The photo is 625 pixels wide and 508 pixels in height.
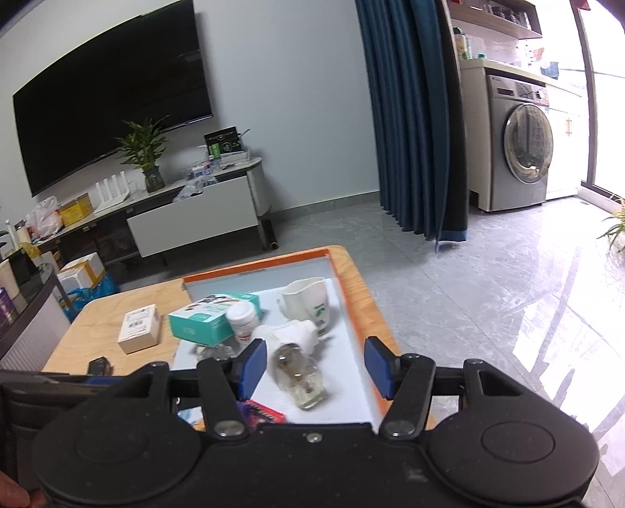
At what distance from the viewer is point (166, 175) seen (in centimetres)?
149.8

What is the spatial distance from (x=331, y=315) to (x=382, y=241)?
3.549ft

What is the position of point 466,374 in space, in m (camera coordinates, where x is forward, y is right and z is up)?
(0.078, 0.047, -0.031)

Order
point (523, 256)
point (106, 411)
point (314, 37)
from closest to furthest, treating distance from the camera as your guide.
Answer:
point (106, 411) < point (523, 256) < point (314, 37)

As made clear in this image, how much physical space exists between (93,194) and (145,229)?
2.274ft

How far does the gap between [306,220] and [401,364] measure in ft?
5.60

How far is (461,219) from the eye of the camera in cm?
112.7

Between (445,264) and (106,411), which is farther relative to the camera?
(445,264)

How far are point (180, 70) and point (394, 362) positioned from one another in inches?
68.09

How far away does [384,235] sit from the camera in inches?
56.32

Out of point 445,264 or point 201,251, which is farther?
point 201,251

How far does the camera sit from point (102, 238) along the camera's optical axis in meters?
1.27

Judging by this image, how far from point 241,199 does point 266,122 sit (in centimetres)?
59.7

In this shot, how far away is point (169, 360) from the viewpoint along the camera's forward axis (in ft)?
1.09

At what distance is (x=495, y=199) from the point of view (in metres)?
1.42

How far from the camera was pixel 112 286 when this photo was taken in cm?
130.7

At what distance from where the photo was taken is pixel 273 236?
1.56 m

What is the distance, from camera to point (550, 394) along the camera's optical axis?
52.3 centimetres

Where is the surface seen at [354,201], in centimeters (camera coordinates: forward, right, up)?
(183.6, 25.8, 47.3)

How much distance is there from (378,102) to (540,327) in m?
1.30

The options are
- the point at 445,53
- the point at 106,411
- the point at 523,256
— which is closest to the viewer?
the point at 106,411

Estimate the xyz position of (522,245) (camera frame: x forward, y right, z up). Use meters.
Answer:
(1.150, 1.011, 0.142)

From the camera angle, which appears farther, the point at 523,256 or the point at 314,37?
the point at 314,37
